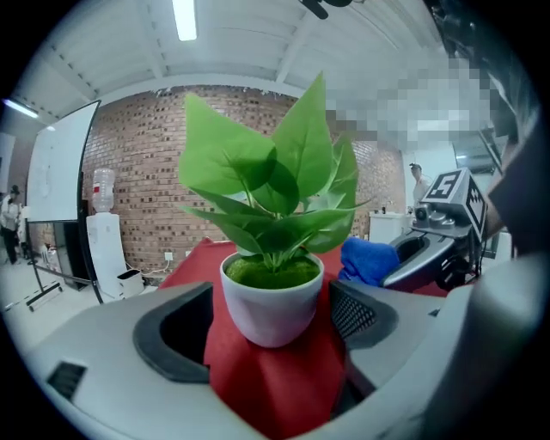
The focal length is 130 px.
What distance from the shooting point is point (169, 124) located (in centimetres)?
118.5

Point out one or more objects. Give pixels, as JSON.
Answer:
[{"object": "whiteboard", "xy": [56, 172]}]

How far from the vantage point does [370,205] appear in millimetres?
2331

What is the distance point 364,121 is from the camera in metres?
2.253

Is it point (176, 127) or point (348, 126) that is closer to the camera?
point (176, 127)

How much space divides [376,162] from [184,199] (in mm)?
3646

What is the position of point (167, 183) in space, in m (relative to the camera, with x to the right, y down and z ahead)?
(-1.283, -0.401, 1.258)

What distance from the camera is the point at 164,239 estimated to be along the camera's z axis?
1.288m

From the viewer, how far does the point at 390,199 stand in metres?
2.602

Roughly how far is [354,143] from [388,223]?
166.4 cm

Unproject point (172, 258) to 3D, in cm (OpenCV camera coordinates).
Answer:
(-127.4, 50.5, 132.5)

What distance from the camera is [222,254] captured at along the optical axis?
0.383 m

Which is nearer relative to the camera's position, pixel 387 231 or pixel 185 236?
pixel 185 236

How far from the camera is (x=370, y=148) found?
2.310m

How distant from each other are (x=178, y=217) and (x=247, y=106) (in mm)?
1738

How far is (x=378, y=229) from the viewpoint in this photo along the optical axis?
2159 mm

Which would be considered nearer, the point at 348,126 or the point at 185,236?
the point at 185,236

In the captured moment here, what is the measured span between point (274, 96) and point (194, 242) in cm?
238.2
